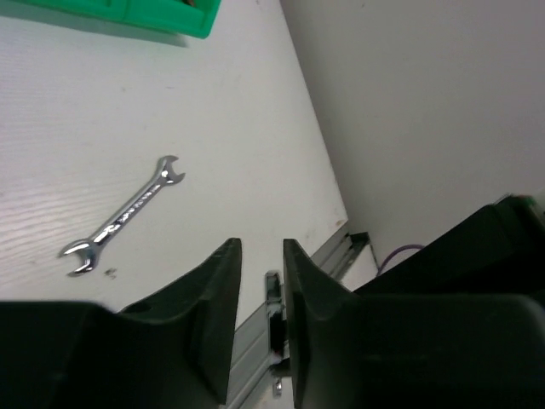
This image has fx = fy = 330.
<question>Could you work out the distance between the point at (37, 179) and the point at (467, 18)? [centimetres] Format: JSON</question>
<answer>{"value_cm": 71.9}</answer>
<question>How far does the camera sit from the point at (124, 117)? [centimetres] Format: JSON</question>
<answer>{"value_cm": 30.3}</answer>
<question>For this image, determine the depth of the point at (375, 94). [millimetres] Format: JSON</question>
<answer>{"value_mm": 710}</answer>
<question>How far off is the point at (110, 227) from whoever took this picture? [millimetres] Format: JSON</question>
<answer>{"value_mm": 268}</answer>
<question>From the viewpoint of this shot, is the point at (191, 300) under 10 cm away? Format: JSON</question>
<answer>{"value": true}</answer>
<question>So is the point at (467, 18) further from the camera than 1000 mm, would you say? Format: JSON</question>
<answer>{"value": false}</answer>
